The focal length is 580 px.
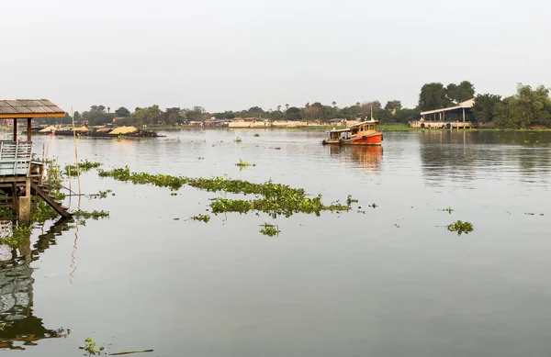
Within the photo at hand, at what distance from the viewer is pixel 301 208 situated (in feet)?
88.5

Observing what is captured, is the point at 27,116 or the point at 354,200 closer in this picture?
the point at 27,116

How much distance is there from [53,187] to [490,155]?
4770 centimetres

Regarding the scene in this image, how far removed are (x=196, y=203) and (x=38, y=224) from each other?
26.6 feet

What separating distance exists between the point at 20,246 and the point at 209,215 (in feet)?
27.5

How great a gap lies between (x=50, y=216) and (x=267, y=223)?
371 inches

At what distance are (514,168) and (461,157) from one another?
13.7 metres

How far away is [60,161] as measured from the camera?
63.0 meters

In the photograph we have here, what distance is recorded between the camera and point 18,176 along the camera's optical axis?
22.4m

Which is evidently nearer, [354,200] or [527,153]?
[354,200]

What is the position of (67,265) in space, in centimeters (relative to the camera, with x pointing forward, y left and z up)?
(1777, 636, -267)

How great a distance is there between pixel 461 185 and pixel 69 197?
77.3 feet

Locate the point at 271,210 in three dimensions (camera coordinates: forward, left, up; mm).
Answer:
(26812, 191, -1483)

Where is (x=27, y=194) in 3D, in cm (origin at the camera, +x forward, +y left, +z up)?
(2208, 944, -59)

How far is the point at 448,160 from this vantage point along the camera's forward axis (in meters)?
59.1

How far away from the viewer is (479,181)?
39281 millimetres

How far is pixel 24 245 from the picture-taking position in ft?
65.4

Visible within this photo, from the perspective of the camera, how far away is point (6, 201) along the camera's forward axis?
25047mm

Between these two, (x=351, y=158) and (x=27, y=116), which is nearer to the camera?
(x=27, y=116)

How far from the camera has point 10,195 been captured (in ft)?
84.9

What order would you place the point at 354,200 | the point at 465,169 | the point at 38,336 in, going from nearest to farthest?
the point at 38,336, the point at 354,200, the point at 465,169

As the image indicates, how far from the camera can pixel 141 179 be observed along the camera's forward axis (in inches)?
1543

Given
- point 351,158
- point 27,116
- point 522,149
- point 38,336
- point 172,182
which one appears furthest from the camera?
point 522,149
